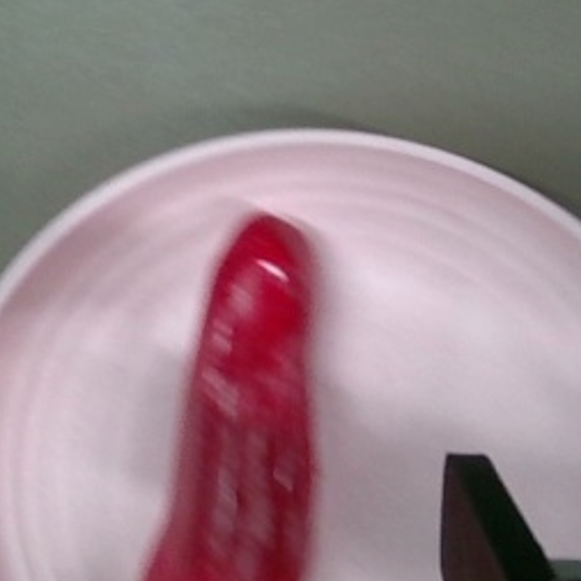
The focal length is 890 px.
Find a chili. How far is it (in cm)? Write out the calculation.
Pixel: (235, 490)
Edge pixels: (178, 458), (312, 498)
Apparent span = sqrt((312 - 178)^2 + (498 - 458)^2) = 140 px
Physical span: about 3.5 cm
Depth = focal length * physical span / apparent span = 890 * 3.5 / 140 = 22.2 cm
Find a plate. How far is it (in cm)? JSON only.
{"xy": [538, 363], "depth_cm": 21.5}
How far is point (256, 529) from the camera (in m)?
0.215
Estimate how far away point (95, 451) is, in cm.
23.9
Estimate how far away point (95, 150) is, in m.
0.246
